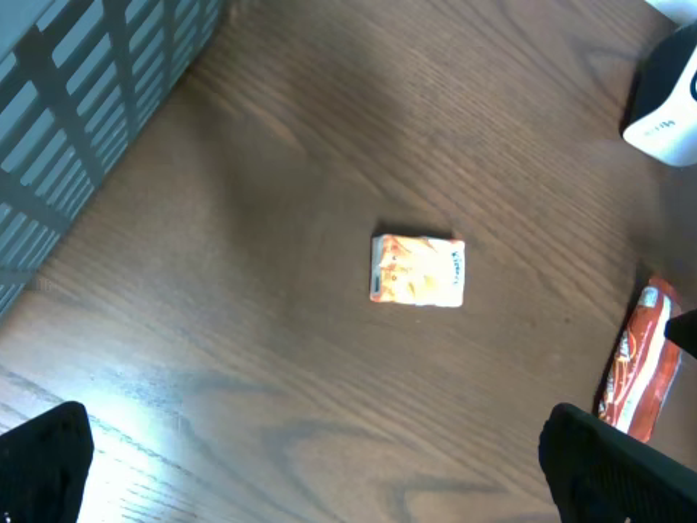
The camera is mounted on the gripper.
Of the pair pixel x=612, y=141 and pixel x=513, y=467, the one farther out is pixel x=612, y=141.
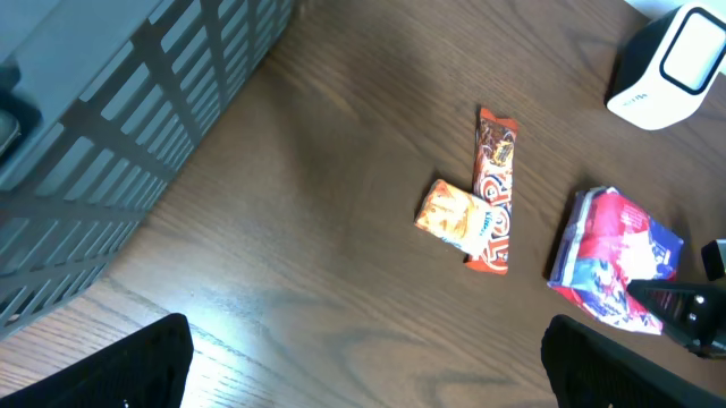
Of the pair pixel x=7, y=238 and pixel x=185, y=93, the one farther out is pixel x=185, y=93.
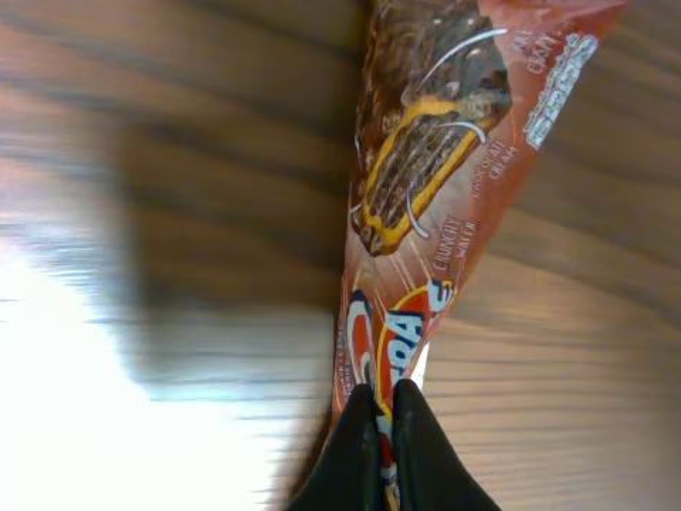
Of the pair pixel x=632, y=142 and pixel x=139, y=450, the one farther out is pixel x=632, y=142.
